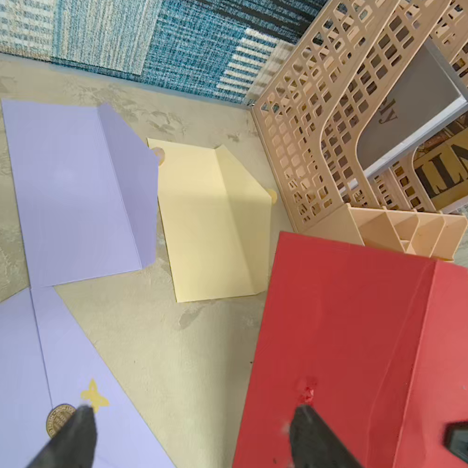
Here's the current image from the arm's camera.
(1) If a cloth were dragged sideways across the view toward the right, which would be the final one it met, the red envelope at x=369, y=349 or the lilac envelope at x=83, y=164?
A. the red envelope B. the lilac envelope
Solution: A
(2) Turn the image a quarter turn anticlockwise: which of the red envelope at x=369, y=349 or the lilac envelope at x=83, y=164 is then nearer the right-hand edge?
A. the lilac envelope B. the red envelope
Solution: B
(3) Is the claim 'the red envelope at x=369, y=349 is nearer the camera than the lilac envelope at x=83, y=164' false?
A. no B. yes
Solution: A
(4) Wiping the photo from its right edge toward its left edge, which gets reached sooner, the red envelope at x=369, y=349 or the lilac envelope at x=83, y=164?
A. the lilac envelope B. the red envelope
Solution: B
